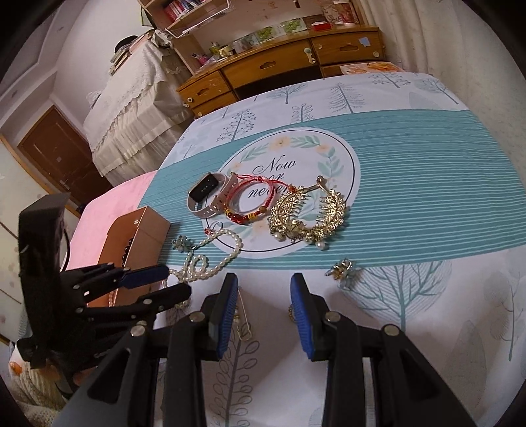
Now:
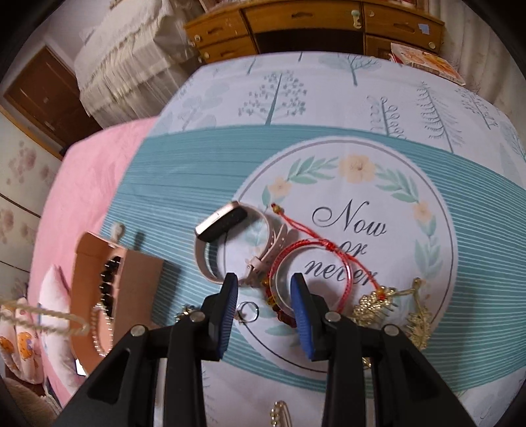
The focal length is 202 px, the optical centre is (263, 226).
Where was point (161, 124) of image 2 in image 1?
[169, 159]
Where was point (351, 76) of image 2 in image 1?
[285, 99]
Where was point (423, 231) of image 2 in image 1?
[323, 156]
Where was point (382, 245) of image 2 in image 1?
[294, 170]
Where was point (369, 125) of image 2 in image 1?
[290, 121]
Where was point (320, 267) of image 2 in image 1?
[256, 192]
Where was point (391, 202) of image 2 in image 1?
[300, 150]
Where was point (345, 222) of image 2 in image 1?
[271, 168]
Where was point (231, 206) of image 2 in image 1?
[206, 174]
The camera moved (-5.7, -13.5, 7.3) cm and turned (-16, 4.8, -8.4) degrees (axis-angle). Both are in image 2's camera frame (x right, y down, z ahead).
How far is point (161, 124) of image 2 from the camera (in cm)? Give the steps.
Match in image 1: (169, 159)
Lens distortion: too large to triangulate
Estimated depth: about 27.3 cm
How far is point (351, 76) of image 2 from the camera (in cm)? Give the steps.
Match in image 1: (285, 99)
Lens distortion: too large to triangulate
Estimated depth: about 19.7 cm
